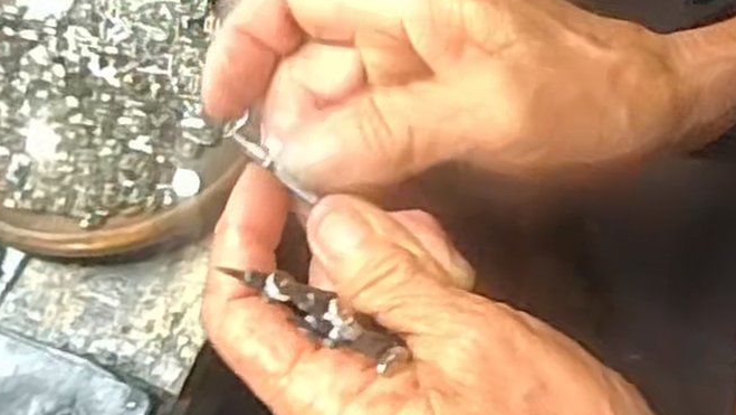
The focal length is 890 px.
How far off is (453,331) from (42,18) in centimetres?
17.5

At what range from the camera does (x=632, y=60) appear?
21.5 cm

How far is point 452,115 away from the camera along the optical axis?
8.21 inches

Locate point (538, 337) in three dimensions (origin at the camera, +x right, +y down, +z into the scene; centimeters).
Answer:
(3.9, 2.9, 19.7)

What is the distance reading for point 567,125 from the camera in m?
0.207

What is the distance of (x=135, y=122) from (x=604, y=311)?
0.679ft

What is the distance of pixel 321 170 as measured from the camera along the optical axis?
0.224 meters

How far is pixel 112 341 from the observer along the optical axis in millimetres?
276

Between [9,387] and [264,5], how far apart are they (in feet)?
0.412

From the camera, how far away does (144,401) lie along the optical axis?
25.7 cm

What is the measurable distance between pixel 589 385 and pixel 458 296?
0.035m

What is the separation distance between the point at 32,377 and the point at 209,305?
0.078 meters

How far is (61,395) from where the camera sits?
26.0 cm

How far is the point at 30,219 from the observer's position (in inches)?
10.71

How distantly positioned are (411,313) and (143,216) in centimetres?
10.3

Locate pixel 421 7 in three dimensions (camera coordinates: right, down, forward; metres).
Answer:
(0.014, -0.048, 0.216)

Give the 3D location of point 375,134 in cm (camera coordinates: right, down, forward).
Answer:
(0.3, -1.8, 21.7)

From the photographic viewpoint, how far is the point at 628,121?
21.2cm
